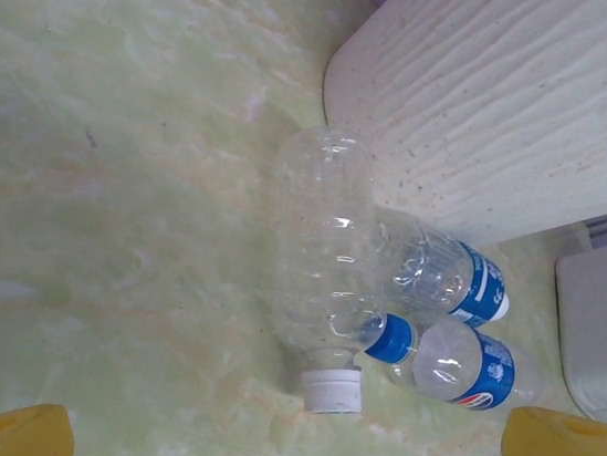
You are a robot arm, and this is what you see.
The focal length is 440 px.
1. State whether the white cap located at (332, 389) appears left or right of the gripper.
Right!
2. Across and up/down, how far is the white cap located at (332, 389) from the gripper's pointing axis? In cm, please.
The gripper should go 2 cm to the right and 9 cm down.
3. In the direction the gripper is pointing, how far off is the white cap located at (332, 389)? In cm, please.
9 cm in the pointing direction.
